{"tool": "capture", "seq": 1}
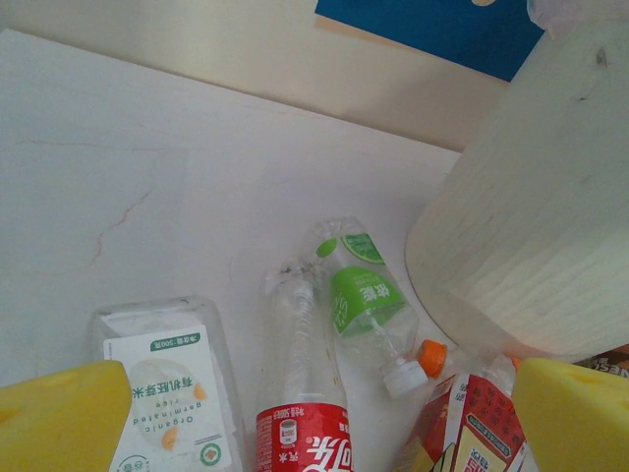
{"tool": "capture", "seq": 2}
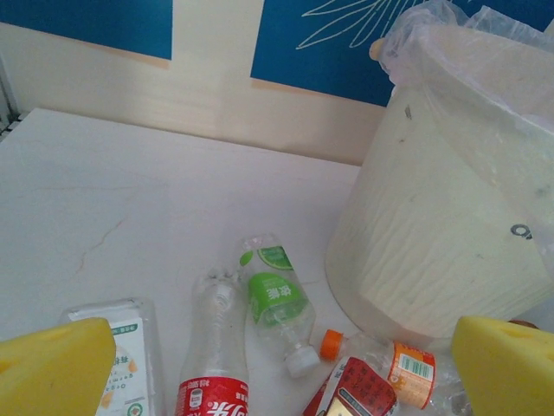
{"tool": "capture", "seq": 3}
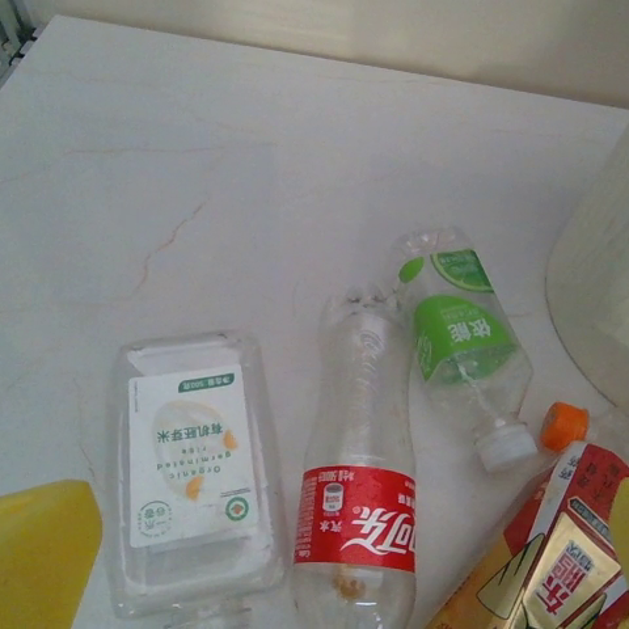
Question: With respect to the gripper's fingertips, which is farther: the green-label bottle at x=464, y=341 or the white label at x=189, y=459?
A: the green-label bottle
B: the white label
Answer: A

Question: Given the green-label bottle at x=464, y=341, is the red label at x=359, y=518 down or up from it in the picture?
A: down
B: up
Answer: A

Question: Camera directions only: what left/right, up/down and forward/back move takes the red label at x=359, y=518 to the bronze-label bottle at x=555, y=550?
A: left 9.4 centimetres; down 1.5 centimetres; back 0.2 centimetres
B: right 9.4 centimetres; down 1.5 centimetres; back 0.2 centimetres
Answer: B

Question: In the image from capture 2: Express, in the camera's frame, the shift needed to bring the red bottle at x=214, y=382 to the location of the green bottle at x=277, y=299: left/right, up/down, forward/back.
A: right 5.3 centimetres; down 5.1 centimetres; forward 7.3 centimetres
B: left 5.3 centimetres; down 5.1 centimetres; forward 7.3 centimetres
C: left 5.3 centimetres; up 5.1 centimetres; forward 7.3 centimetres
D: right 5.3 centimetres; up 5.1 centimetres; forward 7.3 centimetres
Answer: D

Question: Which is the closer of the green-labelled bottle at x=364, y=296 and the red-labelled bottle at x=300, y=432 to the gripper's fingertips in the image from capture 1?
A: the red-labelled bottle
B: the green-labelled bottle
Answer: A

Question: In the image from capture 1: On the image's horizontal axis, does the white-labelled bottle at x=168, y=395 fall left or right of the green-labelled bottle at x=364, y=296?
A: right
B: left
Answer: B

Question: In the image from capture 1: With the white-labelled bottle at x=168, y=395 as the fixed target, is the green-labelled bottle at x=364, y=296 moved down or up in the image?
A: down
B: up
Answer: A

